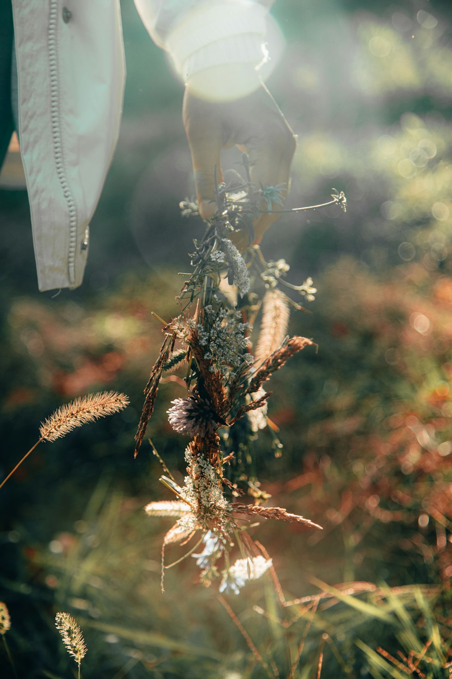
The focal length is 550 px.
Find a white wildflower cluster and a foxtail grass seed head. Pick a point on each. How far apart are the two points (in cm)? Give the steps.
White wildflower cluster: pixel (204, 490), depth ≈ 44.4 cm
Foxtail grass seed head: pixel (82, 413), depth ≈ 48.7 cm
Gap across the image ≈ 12.4 cm
Depth gap = 48.7 - 44.4 = 4.3 cm
Distance = sqrt(gap across the image^2 + depth gap^2) = sqrt(12.4^2 + 4.3^2) = 13.1 cm
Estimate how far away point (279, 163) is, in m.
0.544
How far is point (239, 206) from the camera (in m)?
0.511
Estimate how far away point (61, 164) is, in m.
0.568
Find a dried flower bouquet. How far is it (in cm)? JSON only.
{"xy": [226, 385], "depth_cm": 46.4}
